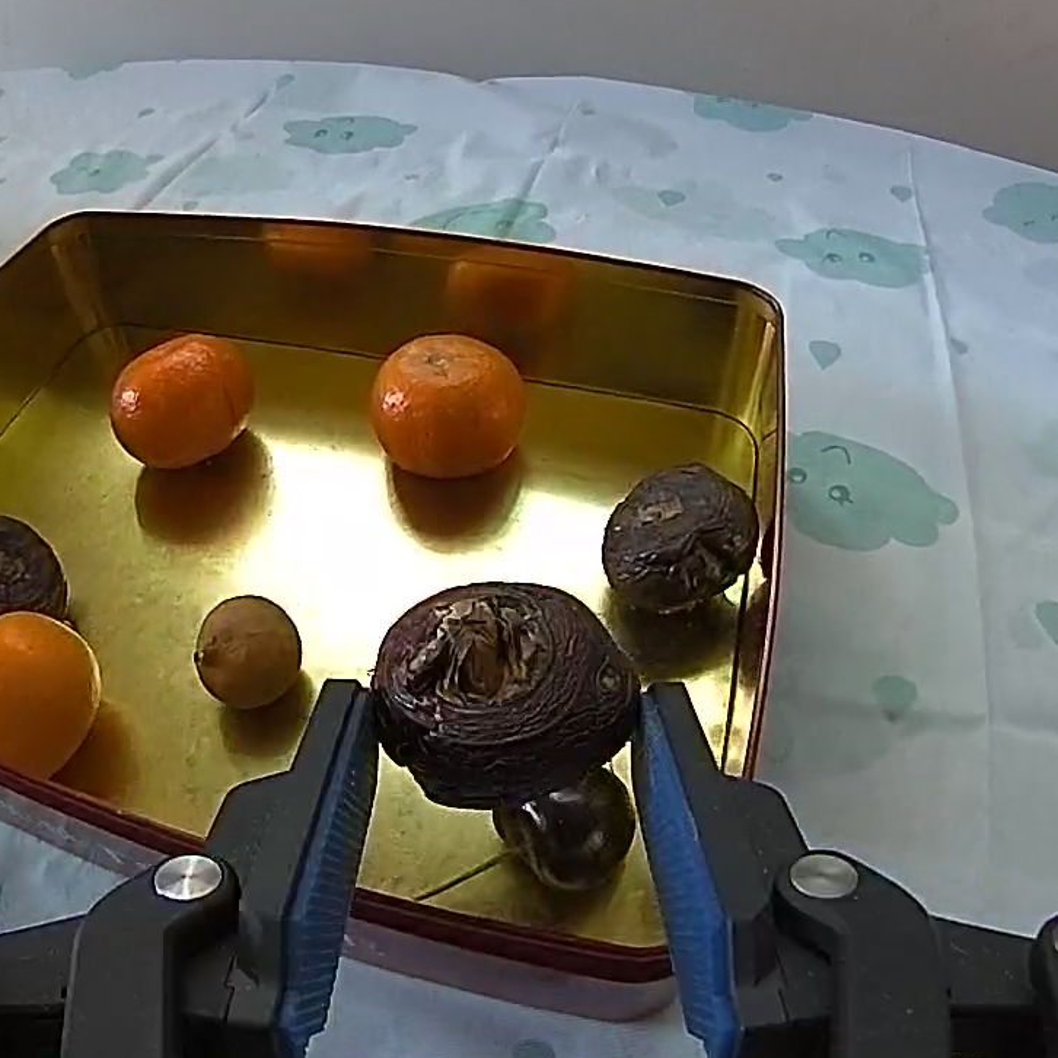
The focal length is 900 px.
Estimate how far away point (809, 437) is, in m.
0.262
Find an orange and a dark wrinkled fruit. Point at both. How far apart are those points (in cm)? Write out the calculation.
Orange: pixel (179, 405), depth ≈ 23.4 cm
Dark wrinkled fruit: pixel (503, 688), depth ≈ 11.3 cm
Difference in the image plane ≈ 10.0 cm
Depth difference = 23.4 - 11.3 = 12.1 cm
Straight-line distance = √(difference in the image plane² + depth difference²) = √(10.0² + 12.1²) = 15.7 cm
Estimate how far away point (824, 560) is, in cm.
22.9
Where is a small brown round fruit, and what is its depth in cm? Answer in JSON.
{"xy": [252, 656], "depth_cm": 18.8}
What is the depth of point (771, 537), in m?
0.174
